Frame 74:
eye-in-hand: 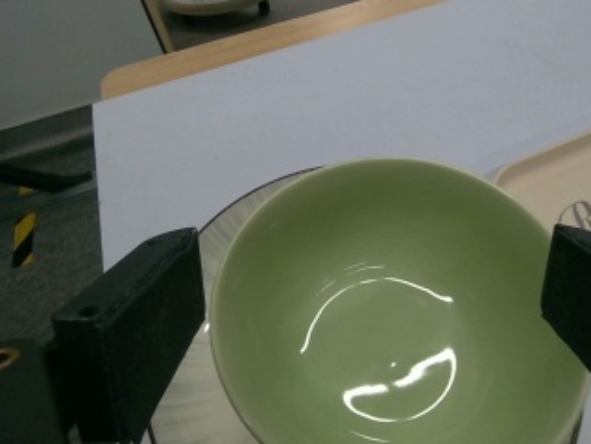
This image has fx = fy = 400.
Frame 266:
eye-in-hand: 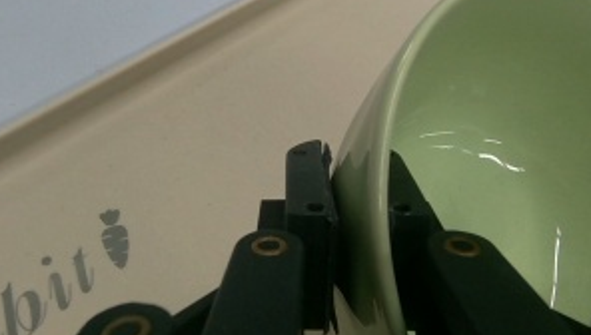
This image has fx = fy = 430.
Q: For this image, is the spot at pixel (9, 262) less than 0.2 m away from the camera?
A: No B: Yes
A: B: Yes
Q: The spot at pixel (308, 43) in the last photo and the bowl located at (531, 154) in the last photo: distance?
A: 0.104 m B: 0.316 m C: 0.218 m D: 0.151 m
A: A: 0.104 m
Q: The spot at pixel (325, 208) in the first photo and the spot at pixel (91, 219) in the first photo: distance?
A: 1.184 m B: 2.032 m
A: A: 1.184 m
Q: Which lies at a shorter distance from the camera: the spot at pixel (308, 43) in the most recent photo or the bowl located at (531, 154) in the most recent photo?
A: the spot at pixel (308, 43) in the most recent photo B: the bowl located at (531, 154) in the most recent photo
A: B: the bowl located at (531, 154) in the most recent photo
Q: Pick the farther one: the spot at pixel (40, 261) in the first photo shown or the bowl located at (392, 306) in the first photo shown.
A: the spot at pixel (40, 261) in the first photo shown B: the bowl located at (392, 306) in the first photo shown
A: A: the spot at pixel (40, 261) in the first photo shown
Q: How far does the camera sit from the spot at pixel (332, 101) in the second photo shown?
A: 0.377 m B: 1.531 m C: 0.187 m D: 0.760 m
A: C: 0.187 m
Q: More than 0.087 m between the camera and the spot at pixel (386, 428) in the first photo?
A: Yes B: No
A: A: Yes
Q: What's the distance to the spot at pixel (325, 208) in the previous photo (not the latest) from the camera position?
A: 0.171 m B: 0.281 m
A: A: 0.171 m
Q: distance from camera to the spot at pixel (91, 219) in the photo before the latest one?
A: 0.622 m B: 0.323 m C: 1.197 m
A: C: 1.197 m
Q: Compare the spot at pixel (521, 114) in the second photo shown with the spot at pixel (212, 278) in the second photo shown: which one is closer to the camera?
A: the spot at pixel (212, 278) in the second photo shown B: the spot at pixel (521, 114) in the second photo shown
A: B: the spot at pixel (521, 114) in the second photo shown
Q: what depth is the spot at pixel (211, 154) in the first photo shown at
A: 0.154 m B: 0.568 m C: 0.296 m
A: C: 0.296 m
